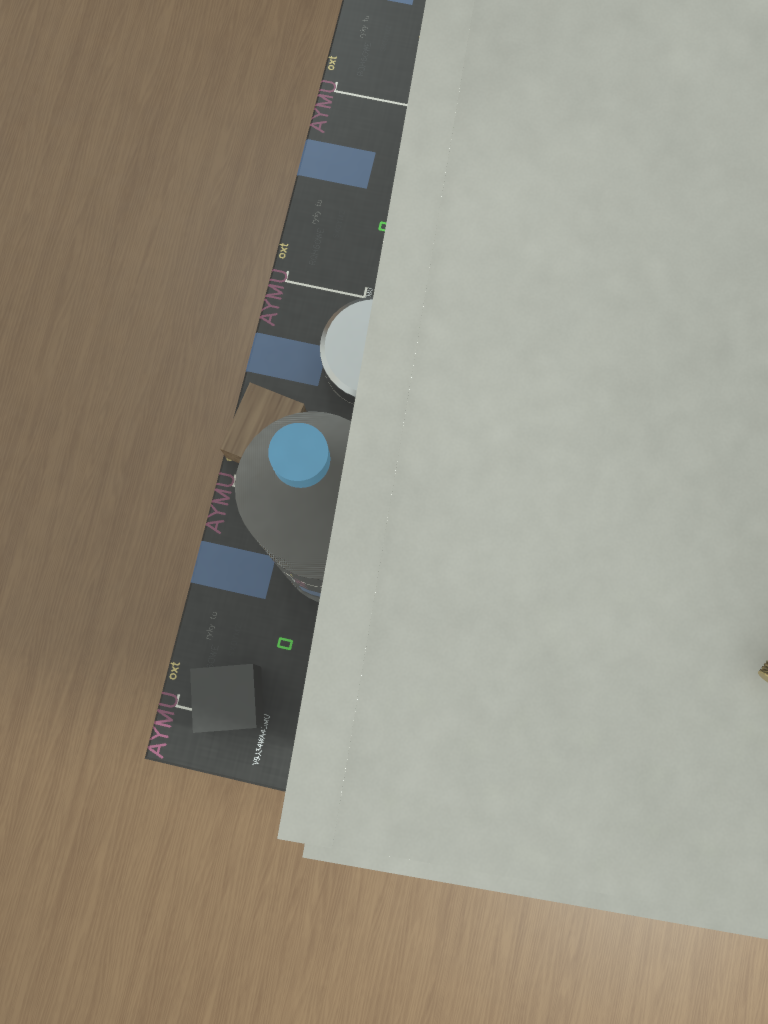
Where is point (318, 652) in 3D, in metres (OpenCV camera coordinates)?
(-0.017, 0.037, 0.282)

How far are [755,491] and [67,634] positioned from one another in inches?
54.42

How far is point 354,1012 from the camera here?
1.436 metres

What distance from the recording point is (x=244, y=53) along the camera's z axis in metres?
1.713

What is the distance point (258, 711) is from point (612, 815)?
1.766 ft

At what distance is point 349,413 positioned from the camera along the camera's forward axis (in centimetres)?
85.8

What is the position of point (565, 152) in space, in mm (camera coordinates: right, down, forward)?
(53, -104, 309)

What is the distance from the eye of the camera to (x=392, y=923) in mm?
1457

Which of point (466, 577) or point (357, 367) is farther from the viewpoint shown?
point (357, 367)

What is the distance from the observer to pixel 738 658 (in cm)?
28.0

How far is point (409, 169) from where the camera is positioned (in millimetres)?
308

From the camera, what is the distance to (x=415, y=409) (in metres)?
0.295

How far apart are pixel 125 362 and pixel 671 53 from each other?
139.1cm

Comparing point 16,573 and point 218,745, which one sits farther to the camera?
point 16,573

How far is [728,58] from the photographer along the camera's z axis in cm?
31.3

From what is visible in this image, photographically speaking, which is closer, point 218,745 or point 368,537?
point 368,537

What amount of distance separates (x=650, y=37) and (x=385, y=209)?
592mm
